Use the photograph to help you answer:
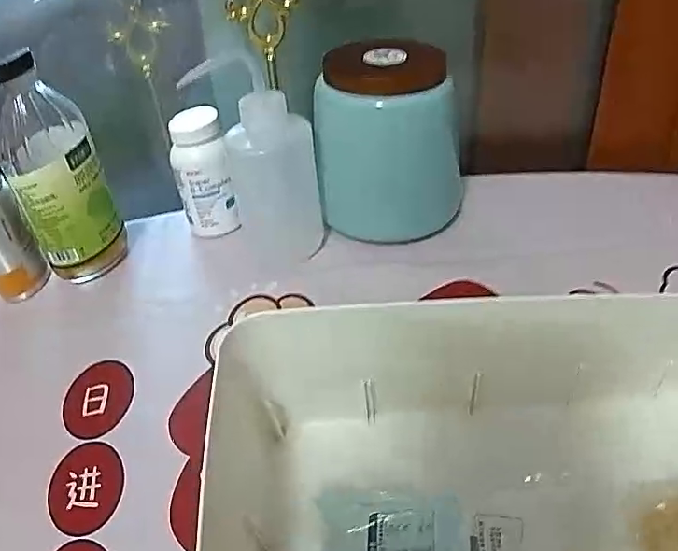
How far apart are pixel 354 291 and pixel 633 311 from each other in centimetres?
19.6

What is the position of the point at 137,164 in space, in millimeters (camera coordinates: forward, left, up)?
(507, 185, 109)

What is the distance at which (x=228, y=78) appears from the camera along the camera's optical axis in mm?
468

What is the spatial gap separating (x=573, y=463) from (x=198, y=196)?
12.96 inches

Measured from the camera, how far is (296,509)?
0.28 metres

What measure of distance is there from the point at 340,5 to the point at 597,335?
1.077 ft

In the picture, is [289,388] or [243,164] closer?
[289,388]

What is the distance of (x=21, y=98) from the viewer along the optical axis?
0.36 meters

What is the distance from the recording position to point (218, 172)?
0.43 m

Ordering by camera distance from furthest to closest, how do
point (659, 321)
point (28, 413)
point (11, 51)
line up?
point (11, 51), point (28, 413), point (659, 321)

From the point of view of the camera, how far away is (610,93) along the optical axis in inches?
18.96

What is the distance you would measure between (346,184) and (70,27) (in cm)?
27.9

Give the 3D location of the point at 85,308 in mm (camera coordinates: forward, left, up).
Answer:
(428, 202, -18)

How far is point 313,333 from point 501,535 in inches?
5.18

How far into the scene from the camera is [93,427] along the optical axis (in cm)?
34.1

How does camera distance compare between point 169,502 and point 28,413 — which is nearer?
point 169,502

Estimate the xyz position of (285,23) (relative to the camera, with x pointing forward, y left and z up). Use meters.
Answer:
(0.440, 0.047, 0.209)

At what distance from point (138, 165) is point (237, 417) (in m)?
0.33

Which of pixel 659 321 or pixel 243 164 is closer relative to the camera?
pixel 659 321

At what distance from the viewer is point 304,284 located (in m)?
0.41

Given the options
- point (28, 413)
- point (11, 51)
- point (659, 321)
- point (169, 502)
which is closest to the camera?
point (659, 321)

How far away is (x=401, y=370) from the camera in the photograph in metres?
0.30

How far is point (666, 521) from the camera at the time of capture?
230 millimetres
